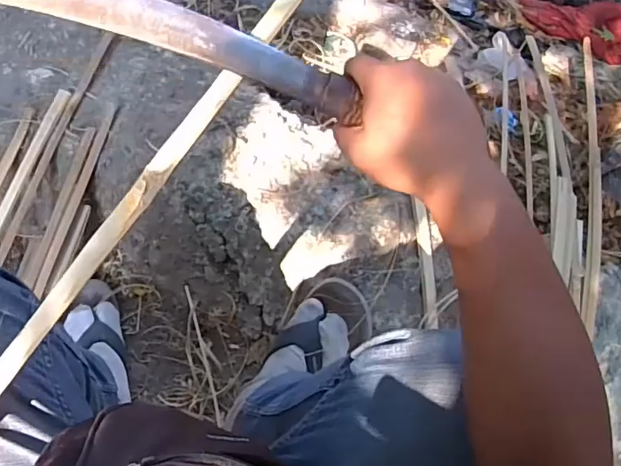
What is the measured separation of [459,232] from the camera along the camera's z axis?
1.132ft

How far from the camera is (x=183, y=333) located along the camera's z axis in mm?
787

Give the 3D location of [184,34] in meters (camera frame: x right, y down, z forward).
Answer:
(-0.082, -0.142, 0.365)

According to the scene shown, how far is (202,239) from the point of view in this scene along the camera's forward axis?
2.573 ft

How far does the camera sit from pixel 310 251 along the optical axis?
783mm

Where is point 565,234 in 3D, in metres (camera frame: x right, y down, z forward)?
(0.395, -0.002, 0.762)

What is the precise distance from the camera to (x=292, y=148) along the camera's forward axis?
0.82 meters

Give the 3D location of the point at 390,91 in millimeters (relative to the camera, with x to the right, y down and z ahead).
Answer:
(61, -96, 371)

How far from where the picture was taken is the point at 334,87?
0.39 m

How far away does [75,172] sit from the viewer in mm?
747

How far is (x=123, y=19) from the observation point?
0.35 metres

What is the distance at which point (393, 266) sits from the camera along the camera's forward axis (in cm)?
79.4
